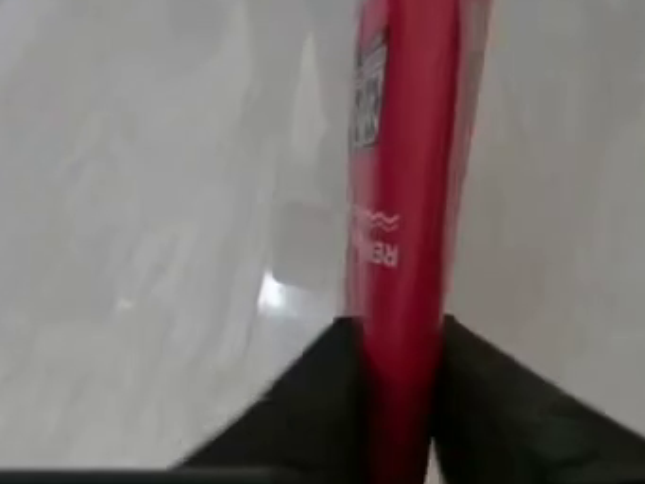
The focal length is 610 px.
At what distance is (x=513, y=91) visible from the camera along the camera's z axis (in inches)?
11.43

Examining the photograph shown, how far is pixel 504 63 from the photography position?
304mm

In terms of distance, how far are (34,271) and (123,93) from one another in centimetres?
10.3

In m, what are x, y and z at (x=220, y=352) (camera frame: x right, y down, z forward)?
(-0.034, 0.037, 0.205)

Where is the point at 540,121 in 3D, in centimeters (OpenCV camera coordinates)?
(9.9, -5.5, 27.7)

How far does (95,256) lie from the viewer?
0.758 feet

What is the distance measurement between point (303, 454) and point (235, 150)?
0.217 m

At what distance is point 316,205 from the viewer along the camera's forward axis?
0.807 ft

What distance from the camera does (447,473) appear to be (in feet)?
0.298

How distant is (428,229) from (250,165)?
184mm

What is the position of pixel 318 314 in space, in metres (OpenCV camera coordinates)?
(-0.001, 0.025, 0.215)

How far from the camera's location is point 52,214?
24.4 centimetres

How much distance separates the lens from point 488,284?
0.726ft

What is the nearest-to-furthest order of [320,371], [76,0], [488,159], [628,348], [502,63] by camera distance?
1. [320,371]
2. [628,348]
3. [488,159]
4. [502,63]
5. [76,0]

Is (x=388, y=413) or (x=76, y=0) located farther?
(x=76, y=0)

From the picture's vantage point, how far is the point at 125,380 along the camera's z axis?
0.199 meters

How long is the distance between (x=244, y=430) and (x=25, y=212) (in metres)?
0.211

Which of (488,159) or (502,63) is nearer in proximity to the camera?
(488,159)

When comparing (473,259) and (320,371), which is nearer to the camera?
(320,371)

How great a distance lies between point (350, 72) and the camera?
30.1 centimetres

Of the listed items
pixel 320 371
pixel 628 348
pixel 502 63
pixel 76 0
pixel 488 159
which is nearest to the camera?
pixel 320 371

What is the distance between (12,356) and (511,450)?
187mm

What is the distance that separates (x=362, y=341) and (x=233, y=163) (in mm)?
183
